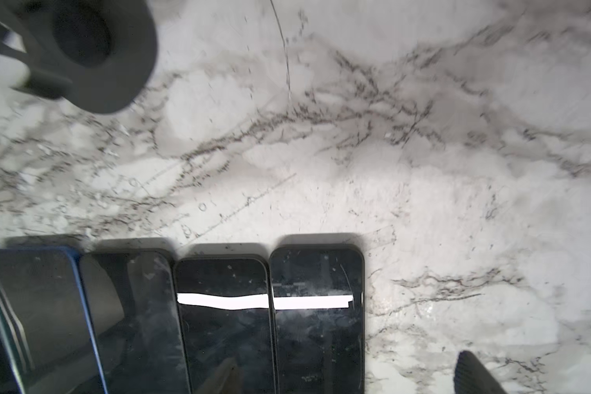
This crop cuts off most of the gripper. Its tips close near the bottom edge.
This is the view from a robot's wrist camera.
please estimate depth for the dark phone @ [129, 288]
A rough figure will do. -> around 0.20 meters
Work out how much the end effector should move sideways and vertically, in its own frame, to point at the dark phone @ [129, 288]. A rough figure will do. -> left 0.15 meters / down 0.04 meters
